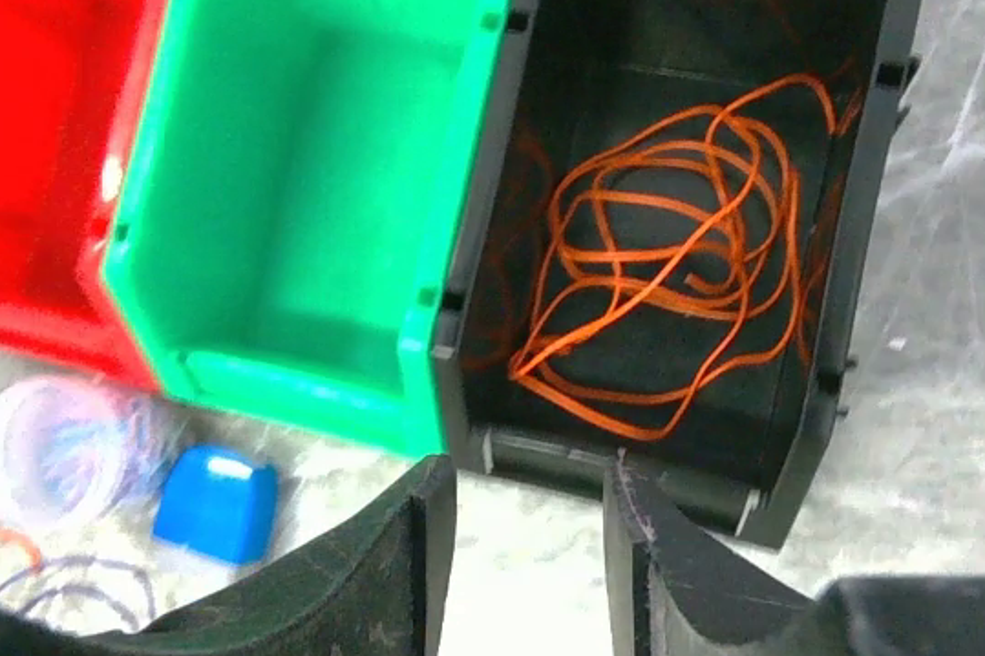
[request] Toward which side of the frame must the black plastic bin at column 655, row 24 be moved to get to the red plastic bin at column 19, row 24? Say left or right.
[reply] Left.
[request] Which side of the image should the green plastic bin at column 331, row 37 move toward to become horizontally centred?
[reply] Right.
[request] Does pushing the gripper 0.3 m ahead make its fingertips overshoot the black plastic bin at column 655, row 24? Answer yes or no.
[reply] Yes.
